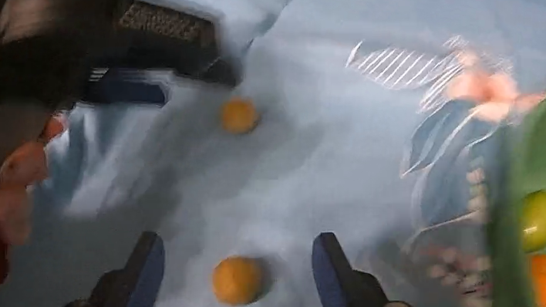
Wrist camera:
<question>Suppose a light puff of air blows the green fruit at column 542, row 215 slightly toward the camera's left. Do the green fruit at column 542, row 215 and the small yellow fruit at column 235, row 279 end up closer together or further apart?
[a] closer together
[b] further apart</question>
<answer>a</answer>
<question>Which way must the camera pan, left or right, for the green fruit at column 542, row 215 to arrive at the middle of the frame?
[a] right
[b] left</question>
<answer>a</answer>
